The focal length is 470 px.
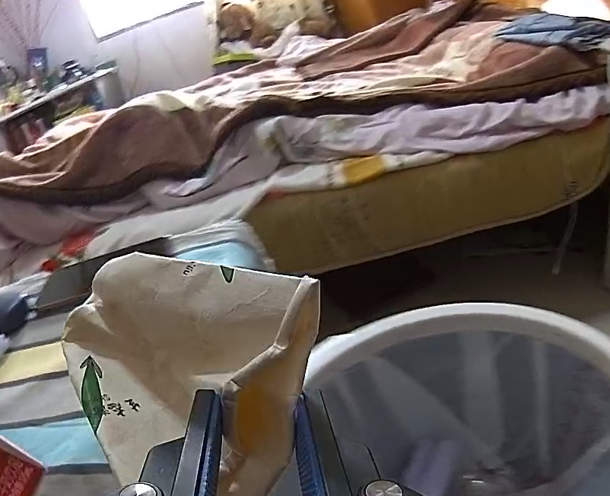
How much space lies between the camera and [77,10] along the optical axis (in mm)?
2431

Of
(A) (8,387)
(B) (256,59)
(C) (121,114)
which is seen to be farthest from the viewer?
(B) (256,59)

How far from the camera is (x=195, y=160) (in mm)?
954

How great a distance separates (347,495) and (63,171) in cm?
99.6

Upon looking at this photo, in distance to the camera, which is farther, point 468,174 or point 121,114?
point 121,114

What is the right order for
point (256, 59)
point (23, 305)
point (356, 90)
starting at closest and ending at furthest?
point (23, 305), point (356, 90), point (256, 59)

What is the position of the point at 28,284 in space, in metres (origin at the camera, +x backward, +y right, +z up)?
(-0.484, -0.324, -0.038)

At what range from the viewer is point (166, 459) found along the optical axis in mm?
85

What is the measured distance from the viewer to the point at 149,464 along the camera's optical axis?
0.272ft

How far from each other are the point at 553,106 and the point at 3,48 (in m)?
3.019

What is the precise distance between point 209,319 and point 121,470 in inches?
1.95

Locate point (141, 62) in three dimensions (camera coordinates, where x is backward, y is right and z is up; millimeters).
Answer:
(-2674, -992, 1196)

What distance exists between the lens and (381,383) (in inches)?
11.70

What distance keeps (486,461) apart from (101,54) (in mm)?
3023

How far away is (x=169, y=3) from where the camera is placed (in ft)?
8.303

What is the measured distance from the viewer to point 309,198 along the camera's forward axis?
2.747 ft

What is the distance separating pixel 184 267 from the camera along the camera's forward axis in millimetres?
136

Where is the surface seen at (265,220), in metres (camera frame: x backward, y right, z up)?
(-0.842, -0.071, 0.049)

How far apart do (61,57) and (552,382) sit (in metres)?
3.122

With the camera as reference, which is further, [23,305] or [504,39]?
[504,39]

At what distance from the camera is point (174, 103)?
1074mm

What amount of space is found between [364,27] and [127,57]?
58.10 inches

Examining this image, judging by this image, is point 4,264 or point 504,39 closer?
point 4,264
